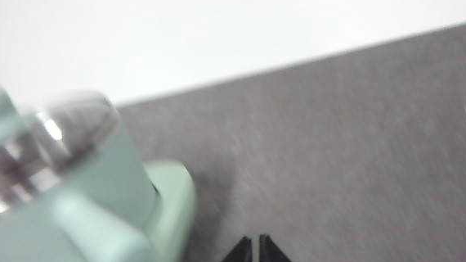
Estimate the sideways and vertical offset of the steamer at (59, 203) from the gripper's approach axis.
left 12.9 cm, down 4.3 cm

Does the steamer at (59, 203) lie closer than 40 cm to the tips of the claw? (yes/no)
yes

